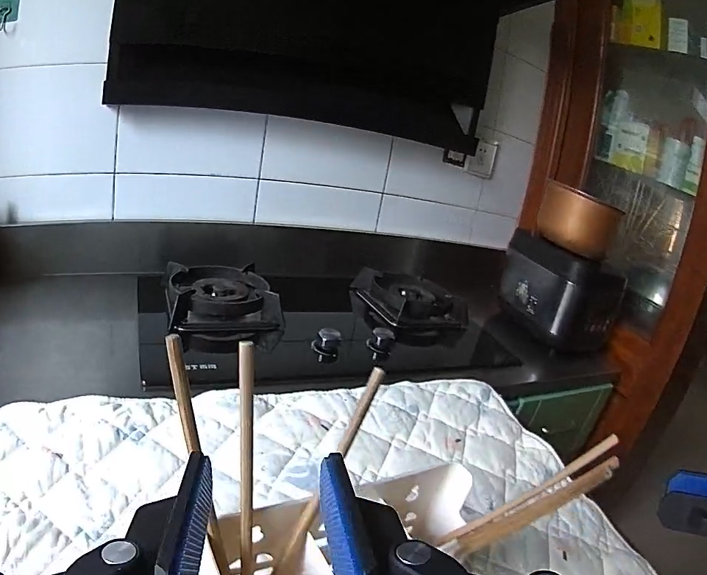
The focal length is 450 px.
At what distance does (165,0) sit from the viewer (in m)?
0.706

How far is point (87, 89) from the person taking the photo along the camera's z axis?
77.8 cm

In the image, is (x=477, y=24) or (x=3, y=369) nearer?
(x=3, y=369)

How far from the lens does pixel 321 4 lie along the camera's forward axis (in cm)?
83.7

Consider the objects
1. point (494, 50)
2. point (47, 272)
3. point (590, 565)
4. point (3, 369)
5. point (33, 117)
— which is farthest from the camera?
point (494, 50)

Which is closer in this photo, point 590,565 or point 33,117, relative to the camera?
point 590,565

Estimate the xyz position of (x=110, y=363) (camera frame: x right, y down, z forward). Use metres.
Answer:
(-0.361, 0.108, 0.602)

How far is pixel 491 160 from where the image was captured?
1.280m

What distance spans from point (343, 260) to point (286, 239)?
16.6 centimetres

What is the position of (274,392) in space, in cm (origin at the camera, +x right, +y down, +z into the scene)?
(-11.4, 15.3, 64.5)

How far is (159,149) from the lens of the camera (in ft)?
2.958

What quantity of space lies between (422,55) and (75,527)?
111.1cm

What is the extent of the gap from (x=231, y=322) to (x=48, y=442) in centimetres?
40.9

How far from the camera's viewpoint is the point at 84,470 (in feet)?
1.244

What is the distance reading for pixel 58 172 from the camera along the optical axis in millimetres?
813

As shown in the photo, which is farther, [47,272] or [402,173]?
[402,173]

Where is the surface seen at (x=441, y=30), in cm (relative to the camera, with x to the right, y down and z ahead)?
(23.8, -62.5, 96.8)

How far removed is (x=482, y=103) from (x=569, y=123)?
0.356m

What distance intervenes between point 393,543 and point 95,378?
0.611 metres

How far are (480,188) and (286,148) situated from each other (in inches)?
23.71

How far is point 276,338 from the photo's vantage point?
2.599ft

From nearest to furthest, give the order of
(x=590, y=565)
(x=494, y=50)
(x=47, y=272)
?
(x=590, y=565), (x=47, y=272), (x=494, y=50)

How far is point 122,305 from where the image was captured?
0.783 m
